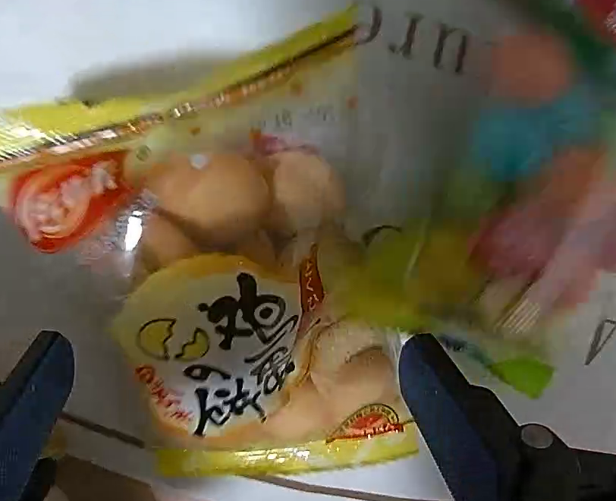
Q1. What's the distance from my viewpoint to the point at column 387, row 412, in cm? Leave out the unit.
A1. 14.3

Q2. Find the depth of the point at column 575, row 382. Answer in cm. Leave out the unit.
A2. 16.1

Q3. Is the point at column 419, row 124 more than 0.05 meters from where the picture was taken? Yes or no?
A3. yes

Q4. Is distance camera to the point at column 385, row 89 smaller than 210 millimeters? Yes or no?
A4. yes

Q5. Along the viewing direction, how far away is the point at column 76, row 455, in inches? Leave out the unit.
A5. 6.9

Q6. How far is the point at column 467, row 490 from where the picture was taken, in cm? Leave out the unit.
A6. 7.9

